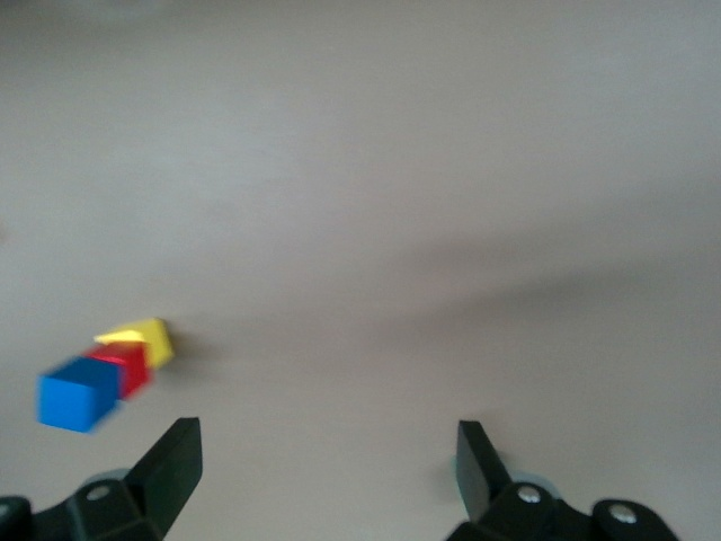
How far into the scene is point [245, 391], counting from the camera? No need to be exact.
~55 cm.
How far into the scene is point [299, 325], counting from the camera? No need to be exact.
~53 cm.
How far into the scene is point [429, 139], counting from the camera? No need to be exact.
~48 cm.
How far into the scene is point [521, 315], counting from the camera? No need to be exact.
~51 cm.
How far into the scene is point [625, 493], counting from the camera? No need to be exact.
~55 cm.
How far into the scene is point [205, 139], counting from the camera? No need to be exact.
~49 cm.
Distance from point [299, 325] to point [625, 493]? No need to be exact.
~47 cm.
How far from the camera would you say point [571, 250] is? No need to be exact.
~49 cm.
